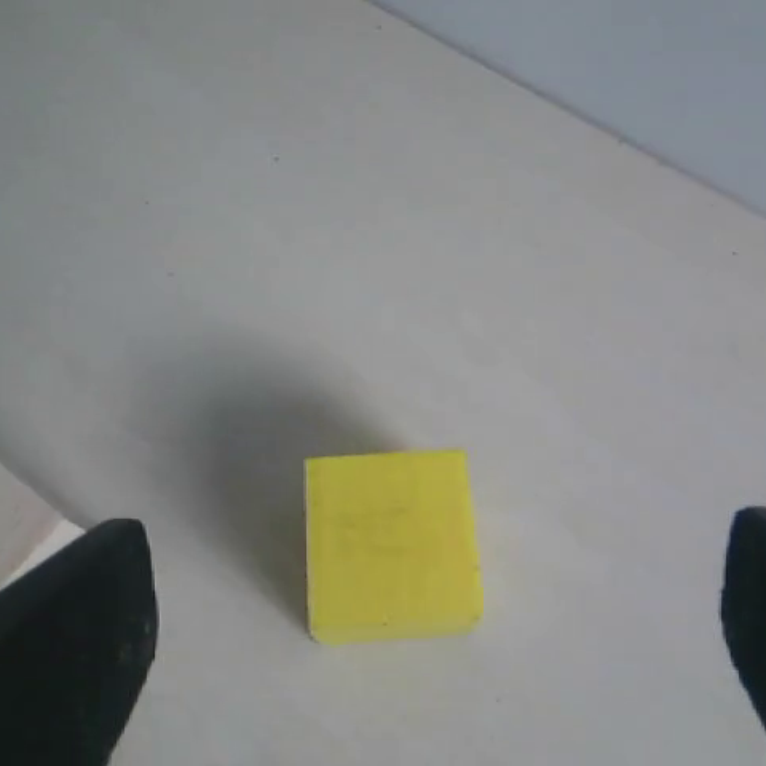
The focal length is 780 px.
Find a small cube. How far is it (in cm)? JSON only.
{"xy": [391, 522], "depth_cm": 28.1}
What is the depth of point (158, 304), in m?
0.374
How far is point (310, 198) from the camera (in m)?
0.404
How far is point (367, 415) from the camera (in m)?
0.359
